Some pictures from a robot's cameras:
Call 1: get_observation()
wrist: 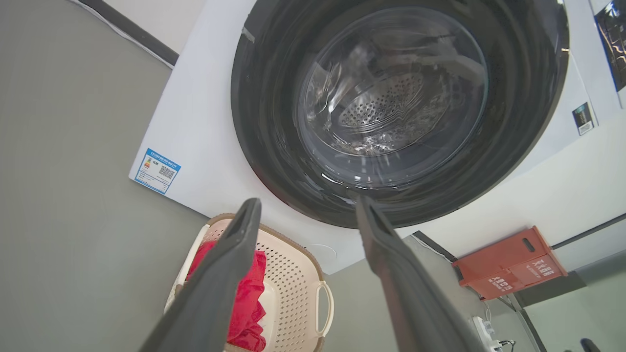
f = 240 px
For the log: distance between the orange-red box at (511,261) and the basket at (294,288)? 2.051 m
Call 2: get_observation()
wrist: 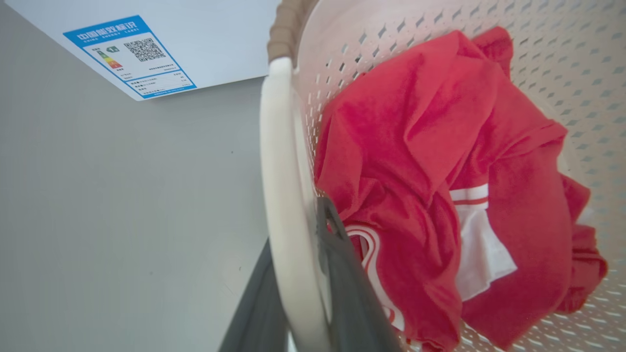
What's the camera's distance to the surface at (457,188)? I'd estimate 0.154 m.
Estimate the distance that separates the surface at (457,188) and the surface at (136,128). Close to 0.284 m.
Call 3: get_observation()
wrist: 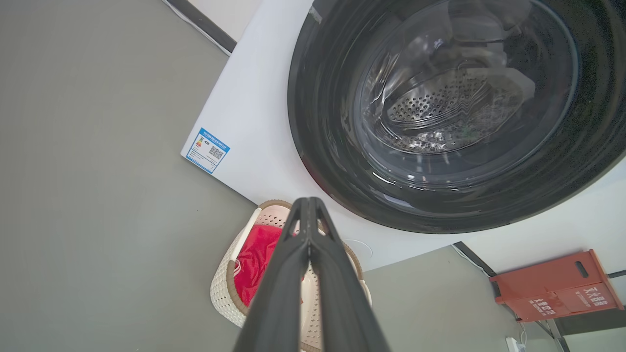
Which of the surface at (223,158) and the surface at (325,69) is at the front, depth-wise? Looks like the surface at (325,69).
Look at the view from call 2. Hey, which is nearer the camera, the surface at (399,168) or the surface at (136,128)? The surface at (399,168), I think.
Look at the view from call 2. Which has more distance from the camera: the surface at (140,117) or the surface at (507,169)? The surface at (140,117), it's more distant.
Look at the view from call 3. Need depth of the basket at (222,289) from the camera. Estimated at 0.385 m.
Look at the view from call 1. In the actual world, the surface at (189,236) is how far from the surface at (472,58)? About 0.657 m.
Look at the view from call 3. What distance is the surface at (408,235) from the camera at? Its depth is about 0.586 m.
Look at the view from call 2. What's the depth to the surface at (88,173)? I'd estimate 0.223 m.
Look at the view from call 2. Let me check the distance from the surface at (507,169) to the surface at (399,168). About 0.074 m, straight-line.
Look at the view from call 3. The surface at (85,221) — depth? Roughly 0.398 m from the viewpoint.
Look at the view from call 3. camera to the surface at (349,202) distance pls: Roughly 0.504 m from the viewpoint.
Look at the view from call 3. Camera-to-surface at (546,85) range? Somewhere near 0.329 m.
